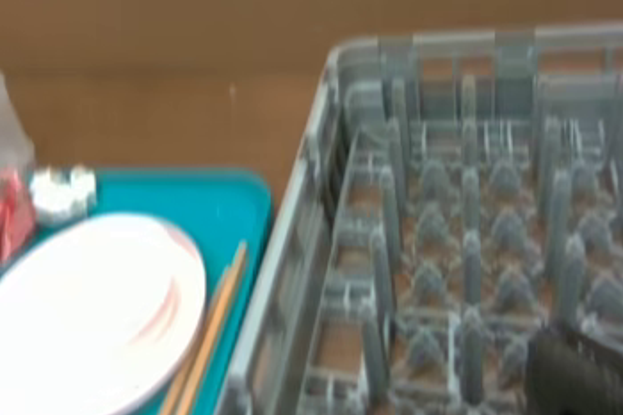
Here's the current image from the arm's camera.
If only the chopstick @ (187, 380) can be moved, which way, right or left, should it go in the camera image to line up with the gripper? Right.
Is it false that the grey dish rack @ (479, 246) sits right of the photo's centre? No.
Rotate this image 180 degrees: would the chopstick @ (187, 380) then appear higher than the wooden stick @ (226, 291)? Yes.
